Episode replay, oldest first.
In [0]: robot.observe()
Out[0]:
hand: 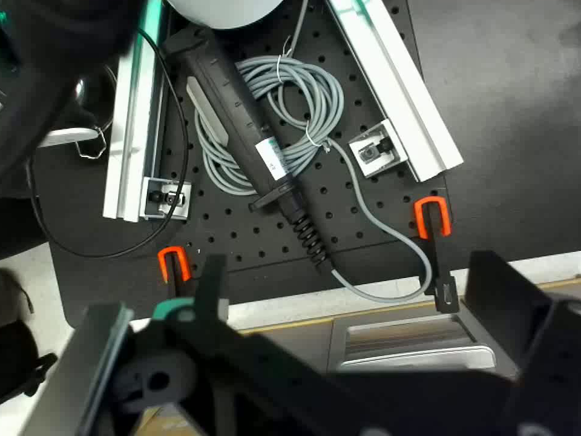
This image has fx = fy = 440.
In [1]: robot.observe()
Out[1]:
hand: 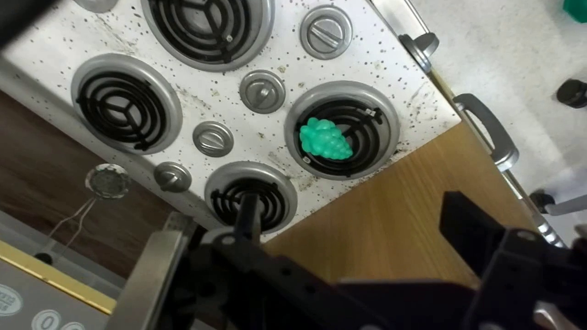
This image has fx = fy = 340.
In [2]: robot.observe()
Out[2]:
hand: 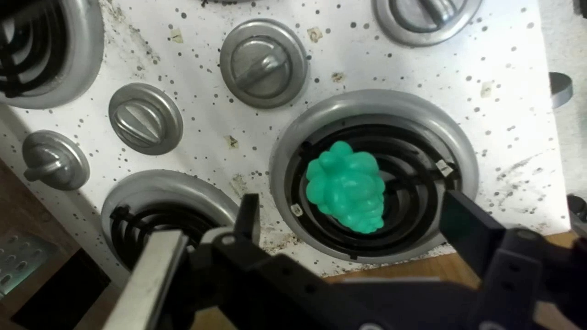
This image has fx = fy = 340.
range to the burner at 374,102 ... 197 millimetres.
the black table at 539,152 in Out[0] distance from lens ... 429 millimetres.
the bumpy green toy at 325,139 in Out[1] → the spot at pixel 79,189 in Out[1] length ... 315 millimetres.
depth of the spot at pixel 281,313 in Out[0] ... 1213 millimetres.
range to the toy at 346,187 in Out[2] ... 167 millimetres.
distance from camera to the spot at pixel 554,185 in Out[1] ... 1077 millimetres.
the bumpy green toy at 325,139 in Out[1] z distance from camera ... 343 millimetres.
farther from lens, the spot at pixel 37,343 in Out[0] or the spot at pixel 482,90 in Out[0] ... The spot at pixel 37,343 in Out[0].
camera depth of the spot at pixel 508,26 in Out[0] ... 424 millimetres.
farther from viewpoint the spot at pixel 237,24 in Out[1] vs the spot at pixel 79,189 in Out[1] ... The spot at pixel 79,189 in Out[1].
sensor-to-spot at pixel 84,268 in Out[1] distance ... 370 millimetres.
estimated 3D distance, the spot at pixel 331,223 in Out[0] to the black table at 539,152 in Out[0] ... 205 millimetres.
